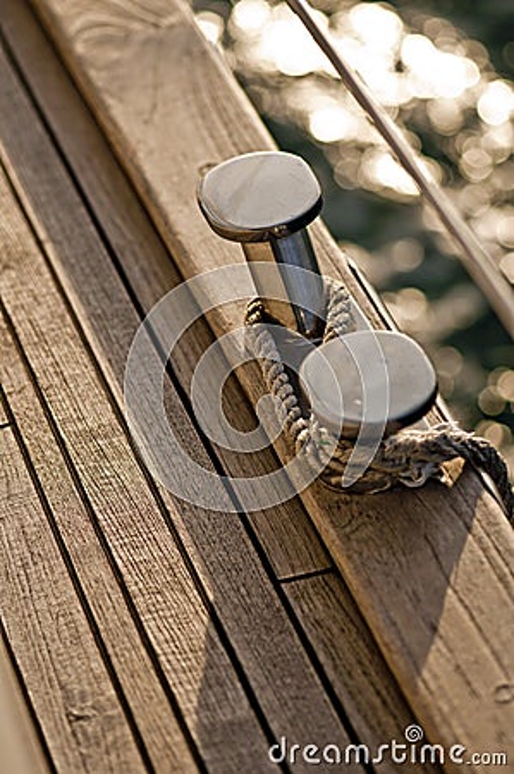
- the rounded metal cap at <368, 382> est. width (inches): 3
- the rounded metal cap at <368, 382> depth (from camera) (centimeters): 130
